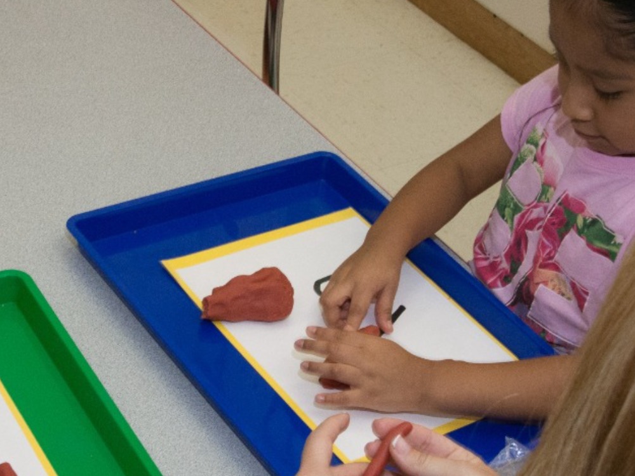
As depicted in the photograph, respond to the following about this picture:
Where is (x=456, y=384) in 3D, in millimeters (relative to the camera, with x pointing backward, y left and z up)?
(-1013, -116, -123)

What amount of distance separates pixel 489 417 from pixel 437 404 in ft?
0.17

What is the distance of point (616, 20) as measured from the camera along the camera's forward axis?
101cm

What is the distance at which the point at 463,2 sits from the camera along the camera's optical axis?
10.4ft

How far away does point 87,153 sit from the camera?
1.30 metres

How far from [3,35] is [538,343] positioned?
786 mm

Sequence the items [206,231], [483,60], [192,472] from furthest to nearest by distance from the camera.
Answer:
[483,60]
[206,231]
[192,472]

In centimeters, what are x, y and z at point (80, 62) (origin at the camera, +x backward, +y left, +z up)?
(-146, 29, 22)

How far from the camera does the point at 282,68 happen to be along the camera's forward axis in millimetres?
2977

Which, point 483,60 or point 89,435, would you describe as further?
point 483,60

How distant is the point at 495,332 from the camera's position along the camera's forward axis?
1.15m

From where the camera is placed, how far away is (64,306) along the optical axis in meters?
1.09

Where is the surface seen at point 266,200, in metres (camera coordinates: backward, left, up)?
(-1.27, 0.05, 0.04)

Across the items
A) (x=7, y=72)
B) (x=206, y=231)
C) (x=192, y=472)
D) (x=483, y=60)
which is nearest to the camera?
(x=192, y=472)

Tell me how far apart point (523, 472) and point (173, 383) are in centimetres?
38

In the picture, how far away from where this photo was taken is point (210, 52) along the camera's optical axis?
1.53 metres

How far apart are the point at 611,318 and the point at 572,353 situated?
510 mm

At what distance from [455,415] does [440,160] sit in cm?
42

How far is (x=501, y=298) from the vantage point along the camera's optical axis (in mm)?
1312

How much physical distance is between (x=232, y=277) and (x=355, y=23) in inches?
85.9

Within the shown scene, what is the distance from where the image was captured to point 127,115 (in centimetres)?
137

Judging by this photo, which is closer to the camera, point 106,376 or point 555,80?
point 106,376
